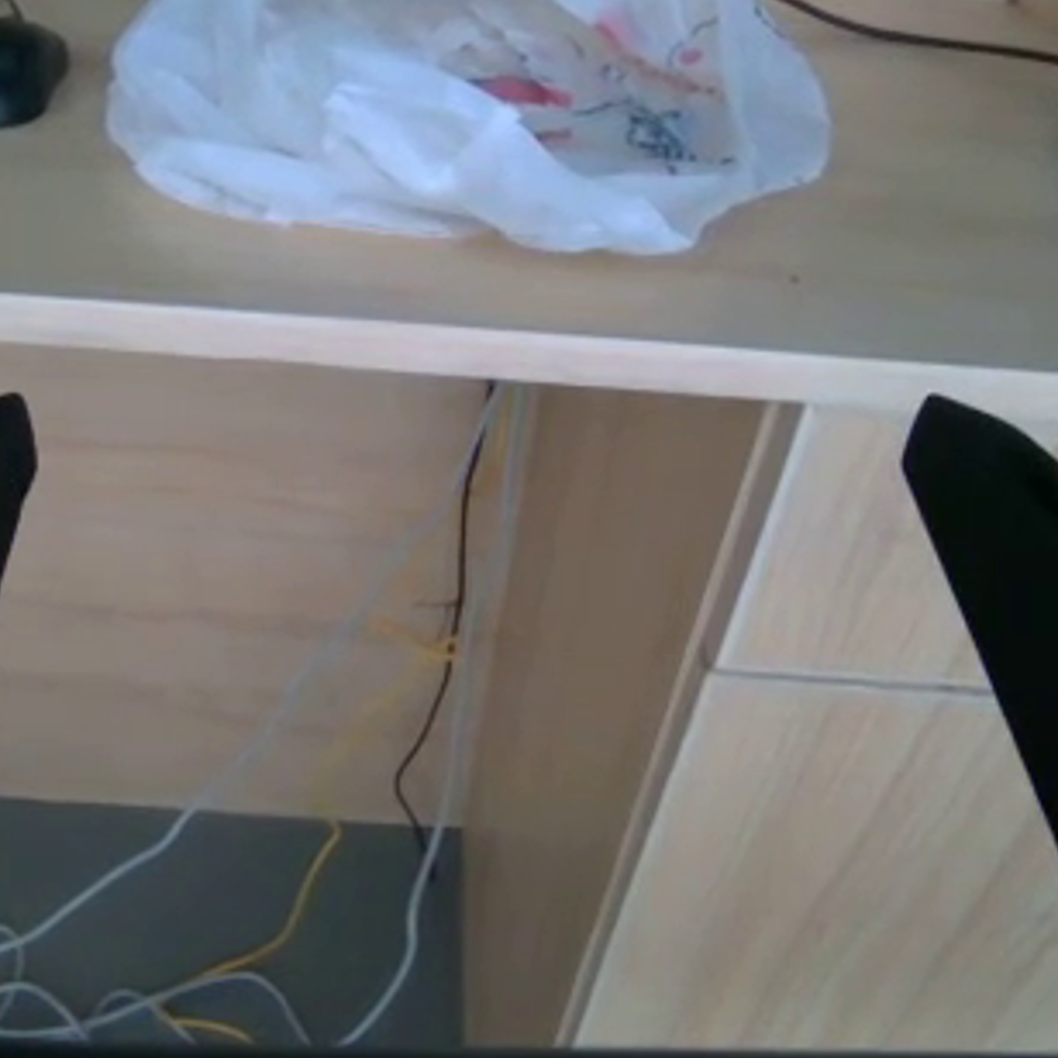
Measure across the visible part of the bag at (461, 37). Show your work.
Physical span ≈ 29.1 cm
Opposite edges: (132, 24), (793, 51)
Apparent span = √((793 - 132)² + (51 - 24)²) = 662 px
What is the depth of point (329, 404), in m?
0.970
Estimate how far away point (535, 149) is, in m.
0.351
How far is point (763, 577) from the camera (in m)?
0.436
